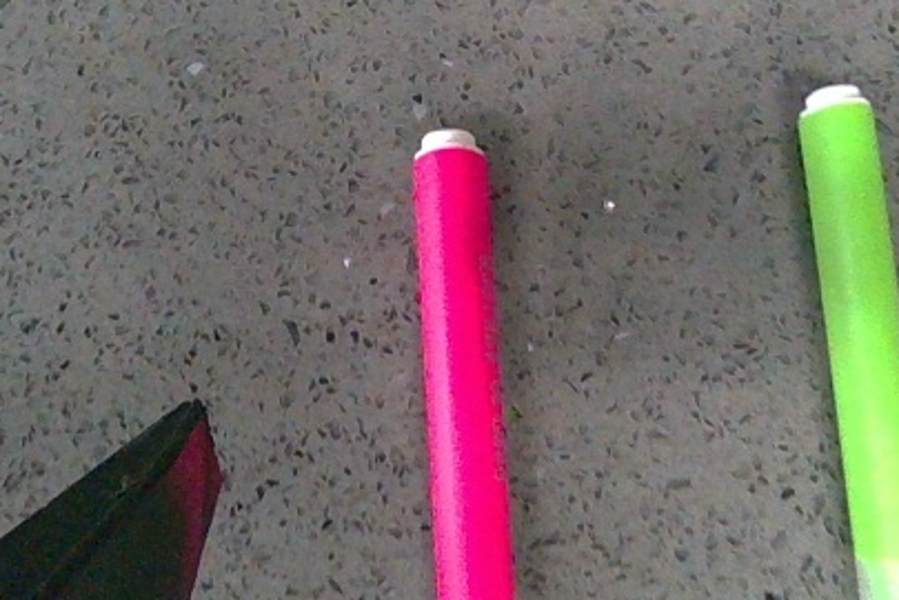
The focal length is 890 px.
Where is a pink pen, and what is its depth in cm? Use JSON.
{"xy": [460, 376], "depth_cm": 17.5}
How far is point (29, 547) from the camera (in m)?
0.074
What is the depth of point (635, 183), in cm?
19.5
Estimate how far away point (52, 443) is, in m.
0.188
